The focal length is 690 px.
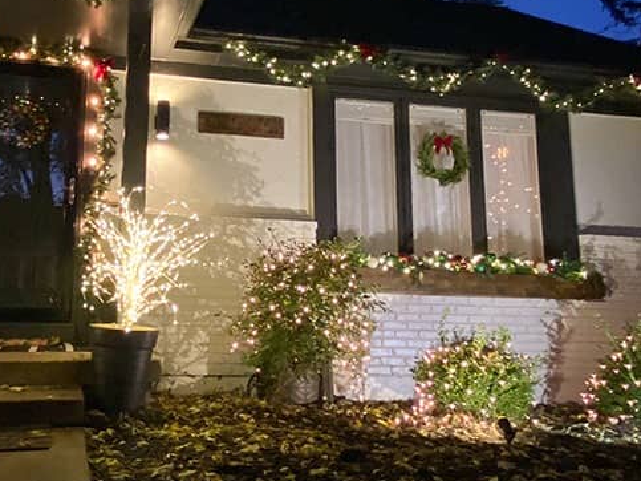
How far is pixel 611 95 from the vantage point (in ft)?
25.1

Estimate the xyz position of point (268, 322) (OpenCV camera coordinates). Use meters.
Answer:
(-0.44, 0.65, 5.61)

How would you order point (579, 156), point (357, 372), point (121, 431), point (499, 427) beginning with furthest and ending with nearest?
point (579, 156), point (357, 372), point (499, 427), point (121, 431)

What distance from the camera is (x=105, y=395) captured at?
14.7 feet

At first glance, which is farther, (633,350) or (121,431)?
(633,350)

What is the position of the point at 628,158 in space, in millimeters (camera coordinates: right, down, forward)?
(3257, -904, 8053)

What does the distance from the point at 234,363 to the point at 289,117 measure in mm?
2483

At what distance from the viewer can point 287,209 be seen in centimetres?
673

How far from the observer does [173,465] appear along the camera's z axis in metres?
3.63

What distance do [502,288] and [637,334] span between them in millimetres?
1190

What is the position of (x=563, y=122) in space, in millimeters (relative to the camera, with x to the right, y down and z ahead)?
(2557, -1283, 7884)

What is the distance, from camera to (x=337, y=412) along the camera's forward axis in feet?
18.4

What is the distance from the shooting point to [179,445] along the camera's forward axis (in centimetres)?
404

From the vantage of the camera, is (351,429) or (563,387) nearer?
(351,429)

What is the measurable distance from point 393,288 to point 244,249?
1.48 metres

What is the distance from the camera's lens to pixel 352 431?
4.91m

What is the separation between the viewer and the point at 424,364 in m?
5.78

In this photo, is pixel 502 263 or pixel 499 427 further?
pixel 502 263

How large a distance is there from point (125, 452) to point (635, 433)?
3.95 meters

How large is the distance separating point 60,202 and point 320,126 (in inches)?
105

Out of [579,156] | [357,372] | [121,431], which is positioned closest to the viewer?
[121,431]

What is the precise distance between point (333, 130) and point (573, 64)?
248 cm

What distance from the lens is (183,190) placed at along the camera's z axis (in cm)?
637
